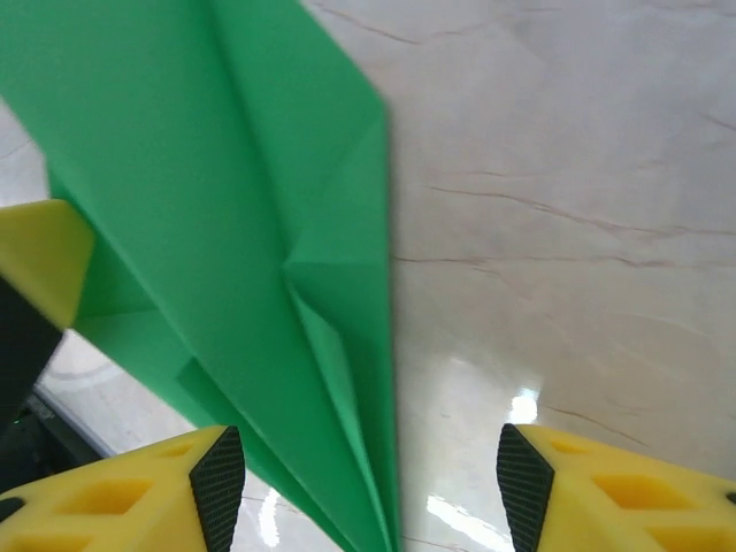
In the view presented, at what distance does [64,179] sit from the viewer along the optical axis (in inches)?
4.96

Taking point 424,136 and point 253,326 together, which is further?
point 253,326

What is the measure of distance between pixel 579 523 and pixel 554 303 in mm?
45

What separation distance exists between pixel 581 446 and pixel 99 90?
5.80 inches

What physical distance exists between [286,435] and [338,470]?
0.019 metres

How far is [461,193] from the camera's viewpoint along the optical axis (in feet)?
0.331

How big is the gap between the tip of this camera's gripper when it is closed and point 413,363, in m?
0.031

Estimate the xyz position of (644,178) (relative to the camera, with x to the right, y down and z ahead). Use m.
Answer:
(0.050, -0.018, 0.079)

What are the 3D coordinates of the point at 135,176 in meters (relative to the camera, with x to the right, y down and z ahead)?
(-0.064, -0.029, 0.127)

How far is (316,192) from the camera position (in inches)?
4.80

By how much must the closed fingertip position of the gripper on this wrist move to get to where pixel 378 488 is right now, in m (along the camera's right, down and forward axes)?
(0.003, 0.027, 0.040)

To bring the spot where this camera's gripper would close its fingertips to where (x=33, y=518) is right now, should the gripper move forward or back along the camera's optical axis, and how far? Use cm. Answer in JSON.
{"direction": "back", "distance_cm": 3.3}

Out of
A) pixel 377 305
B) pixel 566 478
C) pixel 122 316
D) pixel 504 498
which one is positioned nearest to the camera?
pixel 566 478

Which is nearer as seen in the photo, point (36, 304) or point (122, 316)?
point (36, 304)

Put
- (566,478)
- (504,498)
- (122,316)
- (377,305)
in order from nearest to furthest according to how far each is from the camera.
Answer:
(566,478)
(504,498)
(377,305)
(122,316)

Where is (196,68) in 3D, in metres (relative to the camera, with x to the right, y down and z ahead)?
(-0.048, -0.060, 0.129)

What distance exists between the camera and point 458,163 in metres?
0.100

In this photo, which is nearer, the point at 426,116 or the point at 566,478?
the point at 566,478

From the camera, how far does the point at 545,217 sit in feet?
0.299

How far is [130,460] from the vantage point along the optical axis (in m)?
0.075

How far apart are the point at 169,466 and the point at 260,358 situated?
0.060 meters

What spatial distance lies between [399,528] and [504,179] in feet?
0.344

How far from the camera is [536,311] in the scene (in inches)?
3.78

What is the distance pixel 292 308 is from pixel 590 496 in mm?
92

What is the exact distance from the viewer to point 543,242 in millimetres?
92

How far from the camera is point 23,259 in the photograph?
0.109 m

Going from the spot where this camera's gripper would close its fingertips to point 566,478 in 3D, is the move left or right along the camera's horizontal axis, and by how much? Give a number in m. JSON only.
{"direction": "right", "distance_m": 0.029}
